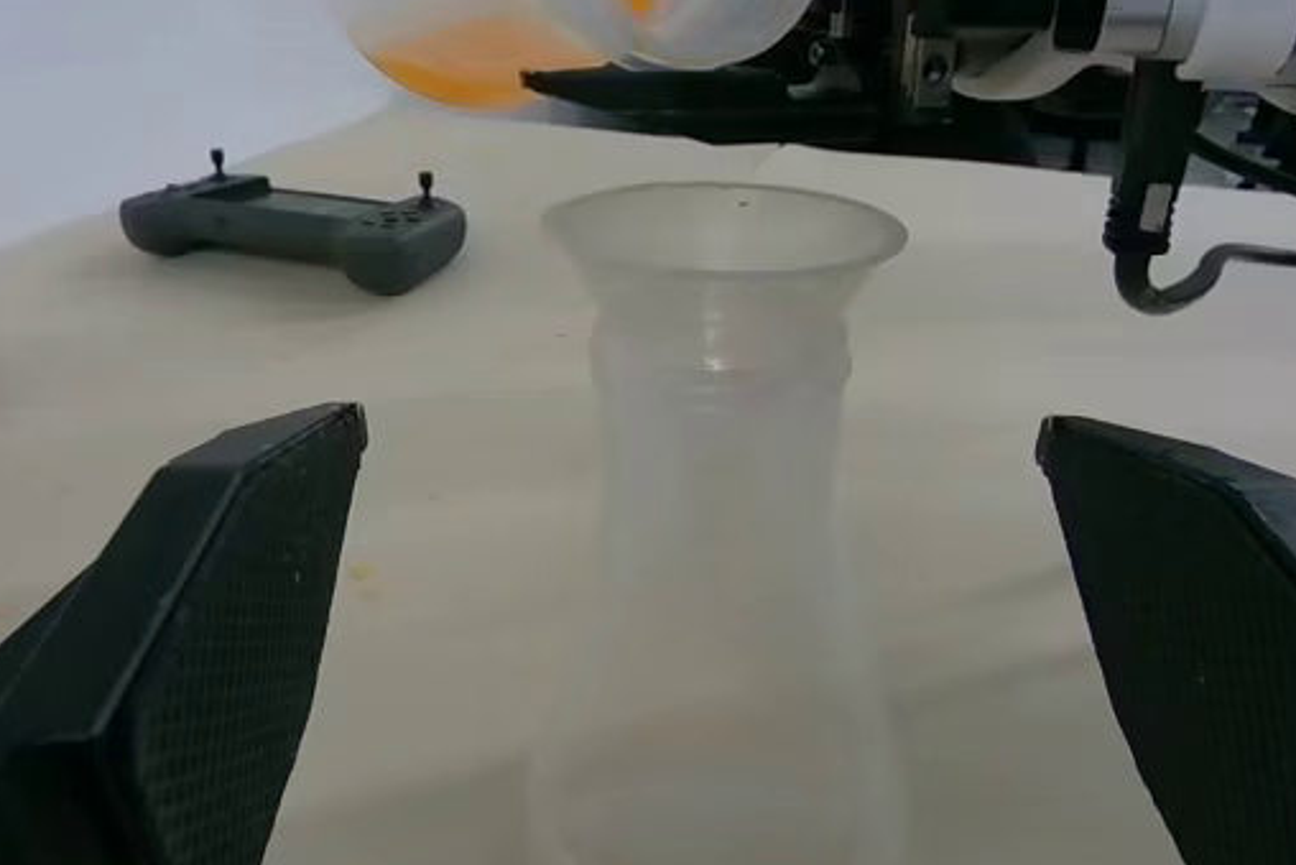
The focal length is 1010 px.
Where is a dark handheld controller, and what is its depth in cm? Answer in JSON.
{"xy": [381, 243], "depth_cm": 54.6}
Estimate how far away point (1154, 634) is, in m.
0.081
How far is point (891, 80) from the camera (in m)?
0.209
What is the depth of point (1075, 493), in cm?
9.6
